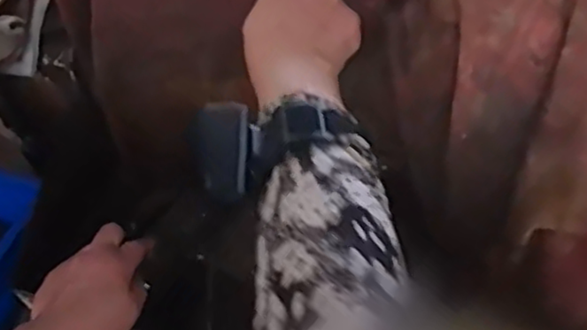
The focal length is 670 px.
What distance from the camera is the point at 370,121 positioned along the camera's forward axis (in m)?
0.615

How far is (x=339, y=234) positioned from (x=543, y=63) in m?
0.331

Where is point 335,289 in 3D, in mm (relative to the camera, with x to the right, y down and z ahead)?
(18, 54, 301)

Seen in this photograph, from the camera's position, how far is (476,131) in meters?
0.599

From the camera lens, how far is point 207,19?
58.8 cm

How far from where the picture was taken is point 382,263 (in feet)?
1.044

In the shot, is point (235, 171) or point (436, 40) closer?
point (235, 171)

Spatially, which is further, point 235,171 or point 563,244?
point 563,244

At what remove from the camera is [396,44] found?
1.892ft

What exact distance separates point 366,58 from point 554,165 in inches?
7.03

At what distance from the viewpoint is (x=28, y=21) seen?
2.272 feet

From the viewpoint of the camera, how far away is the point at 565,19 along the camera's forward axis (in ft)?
1.818

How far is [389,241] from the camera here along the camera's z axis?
13.32 inches

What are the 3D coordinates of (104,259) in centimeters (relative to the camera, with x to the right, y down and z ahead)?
(-16.2, 8.0, 56.2)

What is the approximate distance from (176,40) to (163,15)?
0.026 meters

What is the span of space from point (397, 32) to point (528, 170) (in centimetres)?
16.5

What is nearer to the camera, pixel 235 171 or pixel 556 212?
pixel 235 171

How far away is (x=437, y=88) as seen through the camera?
0.589 metres

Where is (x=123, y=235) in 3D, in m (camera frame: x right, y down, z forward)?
(-0.156, 0.064, 0.602)

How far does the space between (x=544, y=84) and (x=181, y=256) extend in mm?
420

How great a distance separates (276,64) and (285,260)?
17.5cm
